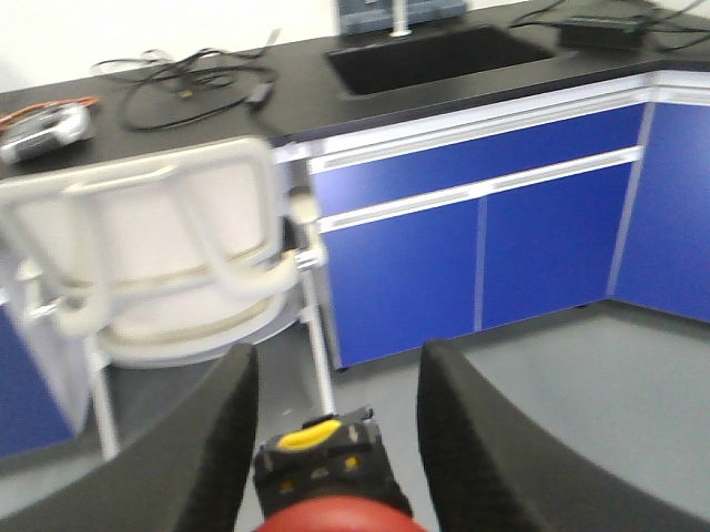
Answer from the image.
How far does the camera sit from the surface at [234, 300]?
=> Approx. 104.7 cm
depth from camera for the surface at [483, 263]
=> Approx. 137.4 cm
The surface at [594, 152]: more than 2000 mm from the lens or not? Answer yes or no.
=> No
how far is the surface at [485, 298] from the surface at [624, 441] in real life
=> Approx. 44.6 cm
